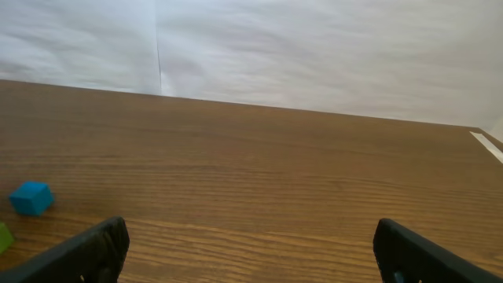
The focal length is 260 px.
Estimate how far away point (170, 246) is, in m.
0.282
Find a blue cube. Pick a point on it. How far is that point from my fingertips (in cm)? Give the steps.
Where the fingertips would meet: at (251, 223), depth: about 9.9 cm
Blue cube: at (31, 197), depth: about 29.1 cm
Ahead = object depth - fingertip depth = 29.1 - 9.9 = 19.2 cm
Right of the fingertips: about -24.9 cm
Down from the fingertips: about 3.0 cm
Straight-line distance = sqrt(ahead^2 + right^2 + down^2) = sqrt(19.2^2 + (-24.9)^2 + 3.0^2) = 31.6 cm
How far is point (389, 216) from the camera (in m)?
0.352
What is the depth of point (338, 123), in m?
0.593
